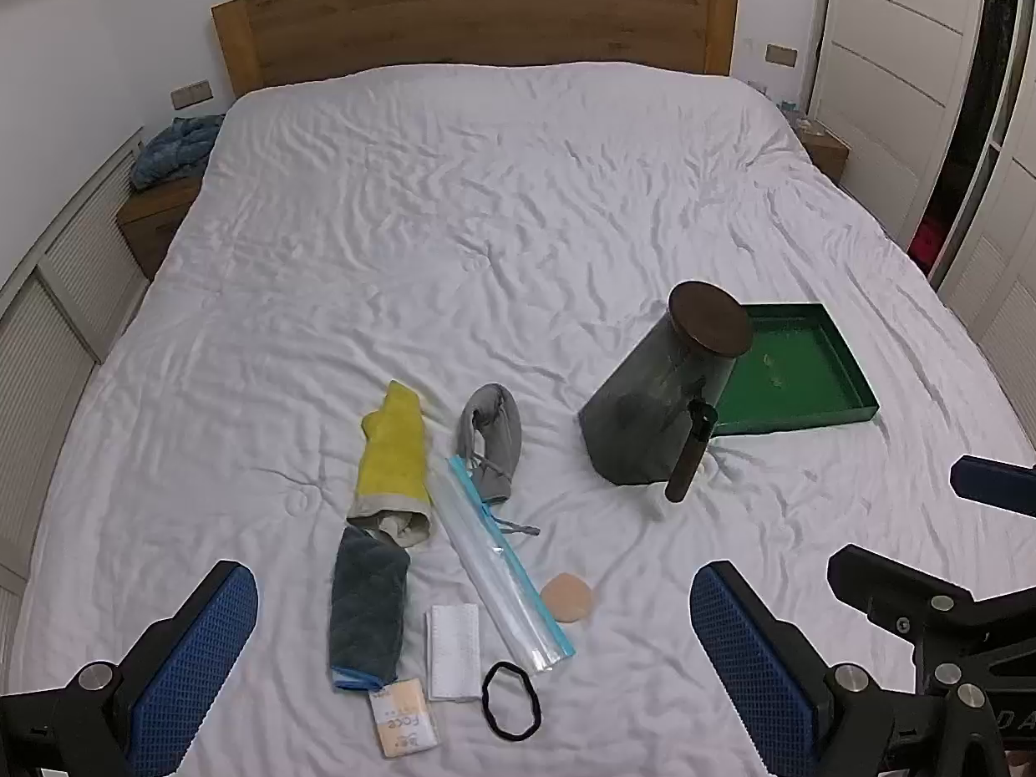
The grey drawstring pouch at (491, 439) width, in centimeters?
7.3 cm

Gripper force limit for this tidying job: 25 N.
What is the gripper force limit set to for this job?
The gripper force limit is set to 25 N.

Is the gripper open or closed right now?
The gripper is open, with its fingers spread wide apart.

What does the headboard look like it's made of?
The headboard looks like it's made of wood.

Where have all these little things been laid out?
On a bed with a white cover

